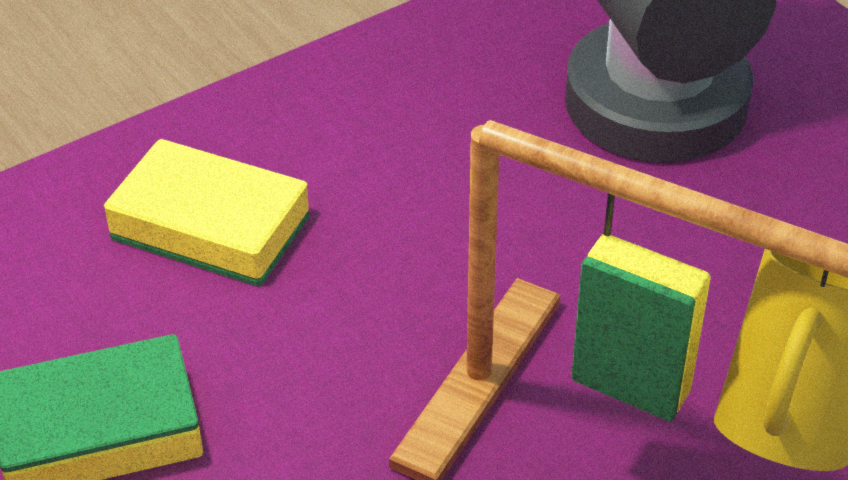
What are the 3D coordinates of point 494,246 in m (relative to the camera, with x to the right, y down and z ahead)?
(0.038, 0.003, 0.848)

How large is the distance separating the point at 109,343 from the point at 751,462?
386 millimetres

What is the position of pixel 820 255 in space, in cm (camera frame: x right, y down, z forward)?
(18.3, 0.7, 73.0)

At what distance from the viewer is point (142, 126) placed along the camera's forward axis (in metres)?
1.103

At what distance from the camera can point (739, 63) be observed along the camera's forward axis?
1.093 m

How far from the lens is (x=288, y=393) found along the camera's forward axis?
930 mm

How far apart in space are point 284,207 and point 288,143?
10.3cm

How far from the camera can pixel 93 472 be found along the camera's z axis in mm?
877

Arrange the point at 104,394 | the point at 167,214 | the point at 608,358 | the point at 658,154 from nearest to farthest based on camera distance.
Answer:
the point at 608,358 < the point at 104,394 < the point at 167,214 < the point at 658,154

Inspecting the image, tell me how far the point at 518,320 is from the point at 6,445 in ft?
1.002

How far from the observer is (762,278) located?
77.7 centimetres

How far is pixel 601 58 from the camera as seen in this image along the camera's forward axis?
1098mm

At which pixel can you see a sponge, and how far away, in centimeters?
(98, 413), 88.0 centimeters

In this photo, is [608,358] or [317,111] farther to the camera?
[317,111]

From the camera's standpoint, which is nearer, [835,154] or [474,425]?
[474,425]

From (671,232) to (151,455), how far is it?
14.38 inches

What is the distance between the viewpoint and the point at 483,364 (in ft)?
2.989

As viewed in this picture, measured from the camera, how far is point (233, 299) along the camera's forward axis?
38.74 inches
